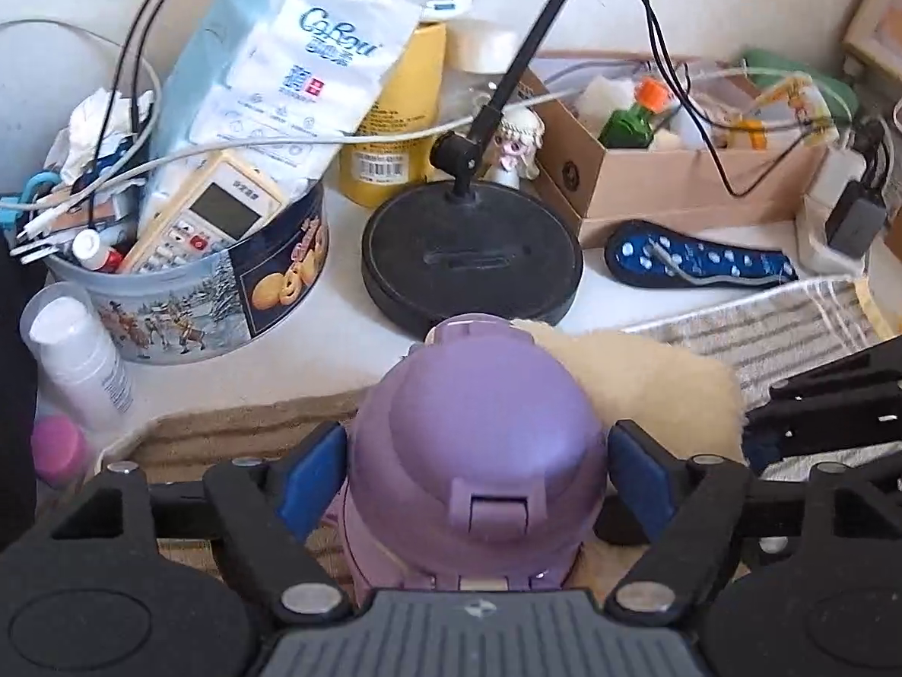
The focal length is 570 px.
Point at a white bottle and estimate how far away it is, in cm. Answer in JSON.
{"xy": [75, 351], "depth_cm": 25.5}
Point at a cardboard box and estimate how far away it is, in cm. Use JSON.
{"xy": [595, 186], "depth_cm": 42.5}
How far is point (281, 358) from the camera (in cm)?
36.0
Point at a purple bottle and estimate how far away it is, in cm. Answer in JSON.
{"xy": [477, 447], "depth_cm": 11.9}
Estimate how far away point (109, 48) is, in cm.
38.0
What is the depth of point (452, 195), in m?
0.443
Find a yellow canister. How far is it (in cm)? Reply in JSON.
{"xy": [376, 173], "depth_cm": 45.0}
